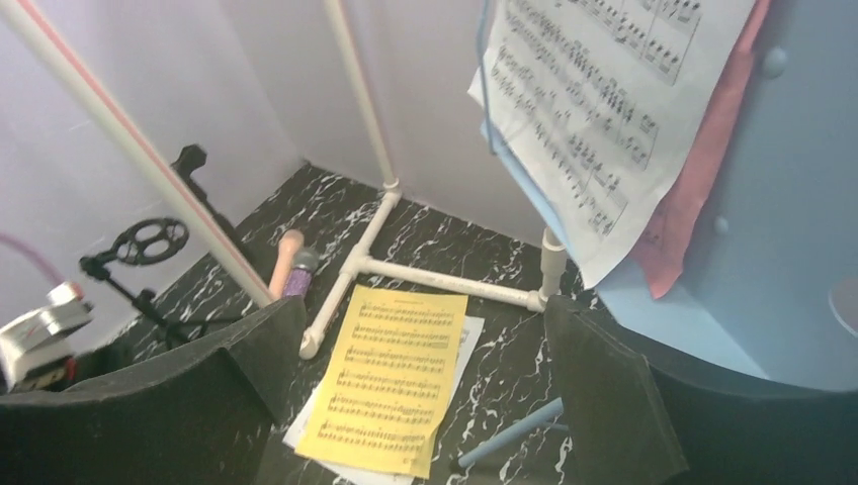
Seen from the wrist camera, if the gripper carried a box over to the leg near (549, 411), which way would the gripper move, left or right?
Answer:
Right.
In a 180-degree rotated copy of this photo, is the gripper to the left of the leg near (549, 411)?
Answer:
No.
